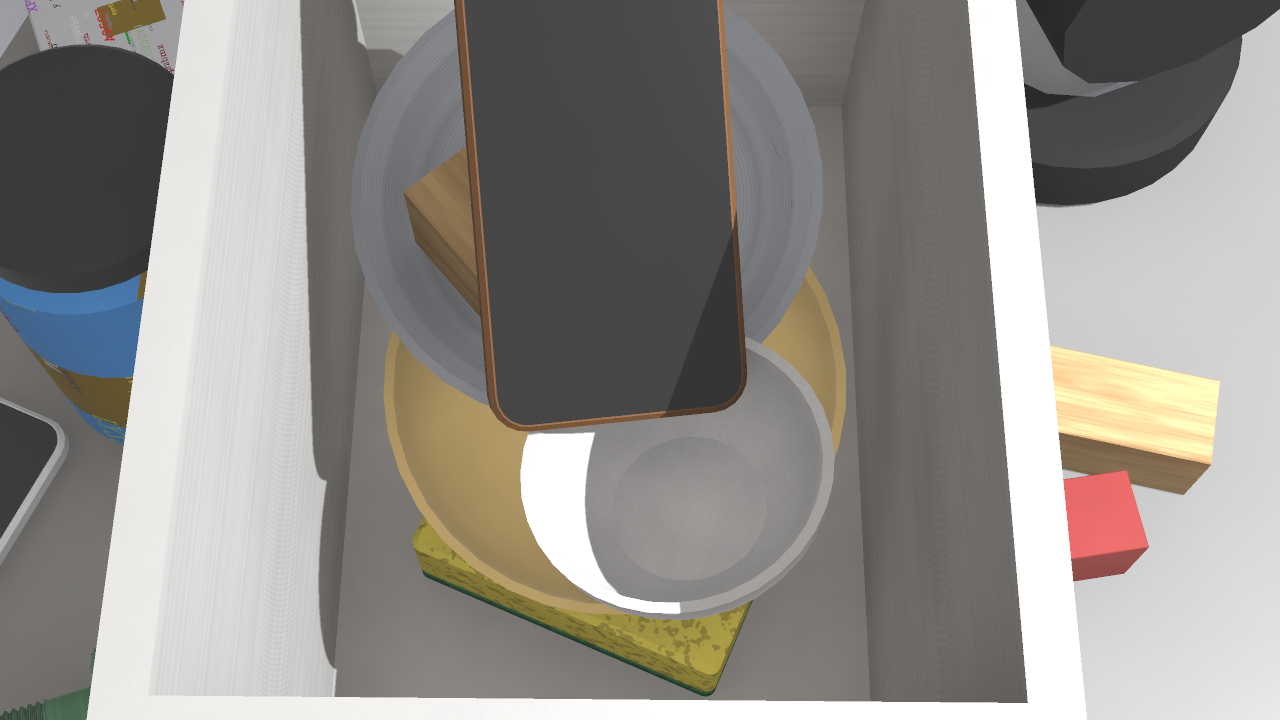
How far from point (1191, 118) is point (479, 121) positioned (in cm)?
29.7

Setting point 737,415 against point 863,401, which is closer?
point 737,415

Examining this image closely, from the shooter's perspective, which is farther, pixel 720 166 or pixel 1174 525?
pixel 1174 525

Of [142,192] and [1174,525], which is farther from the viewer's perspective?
[1174,525]

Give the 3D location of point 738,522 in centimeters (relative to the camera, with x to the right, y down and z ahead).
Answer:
(2.7, 4.5, 47.7)

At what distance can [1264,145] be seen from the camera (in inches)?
25.73

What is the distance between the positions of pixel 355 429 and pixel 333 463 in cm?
4.1

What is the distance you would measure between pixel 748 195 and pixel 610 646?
0.153 metres

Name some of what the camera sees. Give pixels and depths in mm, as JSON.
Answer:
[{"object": "block", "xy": [1133, 419], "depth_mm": 574}]

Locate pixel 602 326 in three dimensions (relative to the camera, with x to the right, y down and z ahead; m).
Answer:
(-0.010, -0.009, 0.457)

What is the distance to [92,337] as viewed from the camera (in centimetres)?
50.4

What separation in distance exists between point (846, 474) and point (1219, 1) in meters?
0.198

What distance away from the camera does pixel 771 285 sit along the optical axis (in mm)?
502

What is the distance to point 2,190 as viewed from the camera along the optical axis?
0.483 meters

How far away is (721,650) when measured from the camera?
53.5cm

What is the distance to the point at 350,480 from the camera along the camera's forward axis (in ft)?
1.941

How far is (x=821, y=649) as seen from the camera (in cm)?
57.0

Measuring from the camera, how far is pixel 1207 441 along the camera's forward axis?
1.872 feet
